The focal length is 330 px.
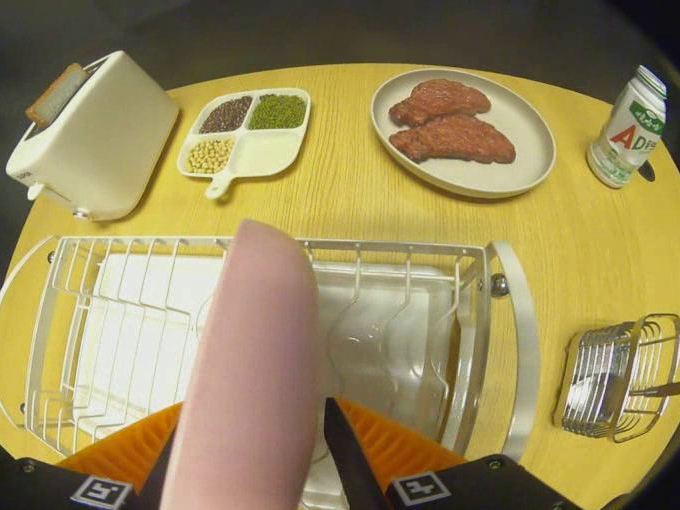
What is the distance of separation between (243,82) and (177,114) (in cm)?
11.9

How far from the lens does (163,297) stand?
0.941 feet

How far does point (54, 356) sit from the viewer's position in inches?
10.86

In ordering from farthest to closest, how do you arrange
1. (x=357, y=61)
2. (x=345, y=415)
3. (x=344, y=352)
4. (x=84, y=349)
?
(x=357, y=61) > (x=84, y=349) > (x=344, y=352) > (x=345, y=415)

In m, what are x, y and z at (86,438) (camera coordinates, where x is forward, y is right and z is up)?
(0.227, -0.271, -0.238)

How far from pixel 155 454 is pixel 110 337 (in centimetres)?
27.5

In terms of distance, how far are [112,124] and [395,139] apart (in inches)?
12.35

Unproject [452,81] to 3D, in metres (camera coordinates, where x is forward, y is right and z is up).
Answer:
(0.337, 0.153, 0.244)

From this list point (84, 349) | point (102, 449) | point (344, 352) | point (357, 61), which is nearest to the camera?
point (102, 449)

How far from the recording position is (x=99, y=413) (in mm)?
238

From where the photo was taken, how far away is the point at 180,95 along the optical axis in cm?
45.2

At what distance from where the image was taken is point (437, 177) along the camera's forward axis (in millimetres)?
279

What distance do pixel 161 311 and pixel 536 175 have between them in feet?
1.330

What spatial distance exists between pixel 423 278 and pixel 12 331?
586 millimetres

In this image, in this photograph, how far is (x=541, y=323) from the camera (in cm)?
23.5

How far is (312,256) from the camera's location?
10.87 inches

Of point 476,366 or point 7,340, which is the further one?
point 7,340

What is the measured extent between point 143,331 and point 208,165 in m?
0.225

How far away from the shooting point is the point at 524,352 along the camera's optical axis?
0.117 m

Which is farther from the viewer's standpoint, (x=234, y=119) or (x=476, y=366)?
(x=234, y=119)

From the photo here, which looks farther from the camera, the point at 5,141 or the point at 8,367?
the point at 5,141

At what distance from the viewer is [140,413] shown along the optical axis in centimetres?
23.7

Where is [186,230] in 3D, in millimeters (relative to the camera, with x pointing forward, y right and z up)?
(324, -163, 33)
